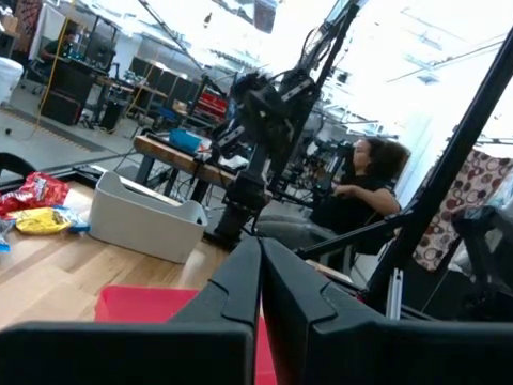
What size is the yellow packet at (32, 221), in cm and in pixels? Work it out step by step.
True size ~ 7.1 cm
Edges: (15, 224), (65, 218)
Size in the image = sqrt((65 - 15)**2 + (224 - 218)**2) = 50 px
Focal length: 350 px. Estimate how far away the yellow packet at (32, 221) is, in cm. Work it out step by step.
Distance = focal length * true size / size in the image = 350 * 7.1 / 50 = 49.7 cm
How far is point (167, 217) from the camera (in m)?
0.563
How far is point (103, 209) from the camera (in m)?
0.544
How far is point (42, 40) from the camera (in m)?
4.846
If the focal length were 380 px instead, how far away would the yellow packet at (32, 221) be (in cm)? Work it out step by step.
Distance = focal length * true size / size in the image = 380 * 7.1 / 50 = 54.0 cm
